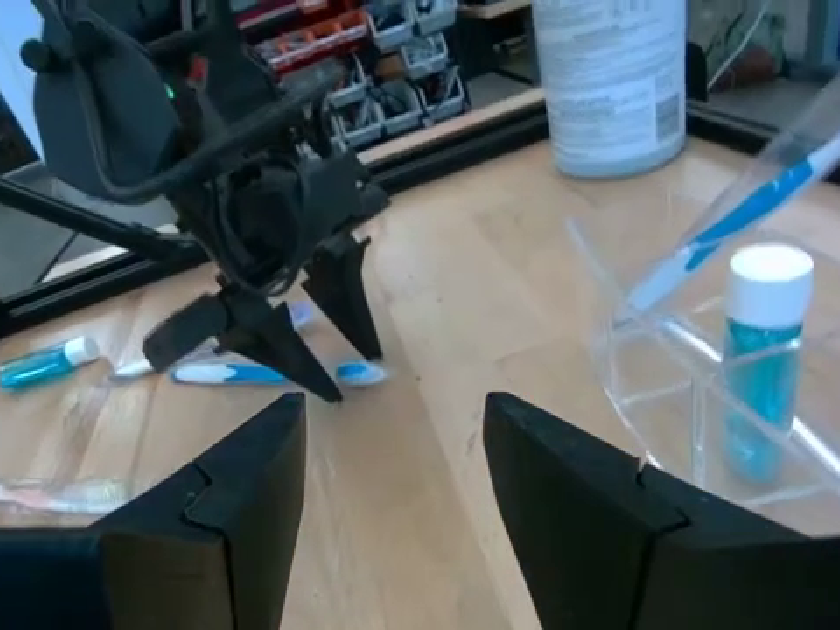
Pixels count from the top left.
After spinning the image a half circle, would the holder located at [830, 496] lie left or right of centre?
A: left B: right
A
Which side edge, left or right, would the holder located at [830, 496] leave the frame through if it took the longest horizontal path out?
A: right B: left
B
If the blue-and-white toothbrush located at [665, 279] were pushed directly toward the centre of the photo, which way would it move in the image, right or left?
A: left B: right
A
